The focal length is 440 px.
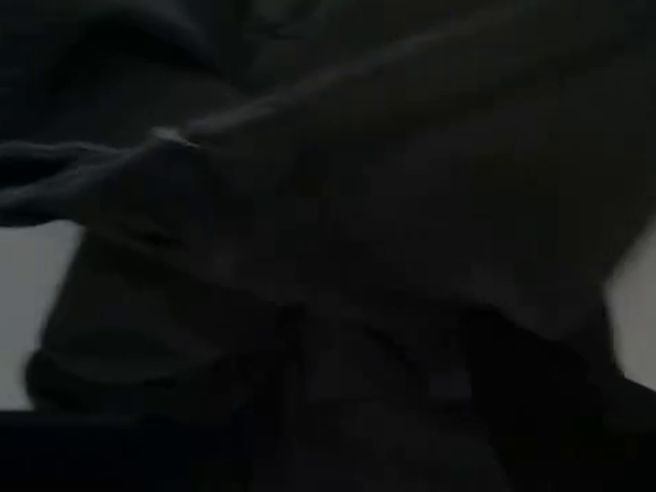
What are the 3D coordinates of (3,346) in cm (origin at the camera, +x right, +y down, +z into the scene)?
(-18.0, 5.6, 24.8)

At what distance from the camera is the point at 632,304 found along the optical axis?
0.175 metres

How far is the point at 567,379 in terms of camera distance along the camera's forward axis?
0.068 metres

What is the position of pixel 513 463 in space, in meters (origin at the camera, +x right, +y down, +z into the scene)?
(0.035, 0.041, 0.082)

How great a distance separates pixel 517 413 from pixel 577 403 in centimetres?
1.8

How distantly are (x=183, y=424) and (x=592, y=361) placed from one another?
17.2 cm

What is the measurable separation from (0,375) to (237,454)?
0.246 meters

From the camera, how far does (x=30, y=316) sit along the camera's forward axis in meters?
0.251

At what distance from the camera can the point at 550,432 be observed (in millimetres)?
69

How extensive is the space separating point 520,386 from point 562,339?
11.4cm

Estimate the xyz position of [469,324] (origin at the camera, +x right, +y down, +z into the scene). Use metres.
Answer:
(0.033, 0.018, 0.102)

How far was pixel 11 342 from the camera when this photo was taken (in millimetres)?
248

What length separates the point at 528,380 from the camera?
76mm

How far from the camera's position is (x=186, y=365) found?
0.176m

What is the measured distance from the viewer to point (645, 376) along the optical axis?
0.165m

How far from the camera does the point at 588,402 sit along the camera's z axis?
6.2 cm
